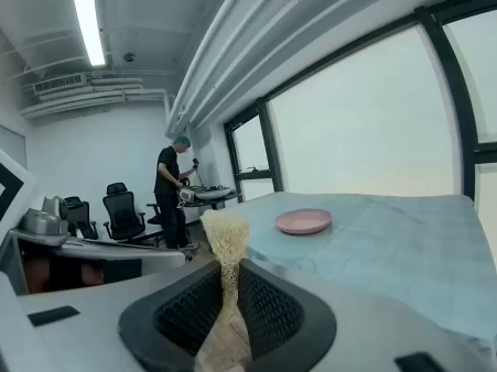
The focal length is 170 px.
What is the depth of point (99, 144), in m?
2.547
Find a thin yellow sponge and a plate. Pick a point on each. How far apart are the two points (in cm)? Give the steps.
Thin yellow sponge: pixel (224, 240), depth ~ 10.3 cm
Plate: pixel (303, 221), depth ~ 71.0 cm
Difference in the image plane ~ 37.0 cm
Depth difference = 71.0 - 10.3 = 60.7 cm
Total distance = sqrt(difference in the image plane**2 + depth difference**2) = sqrt(37.0**2 + 60.7**2) = 71.1 cm
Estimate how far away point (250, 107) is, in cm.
205.2
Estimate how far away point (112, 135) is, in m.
2.672
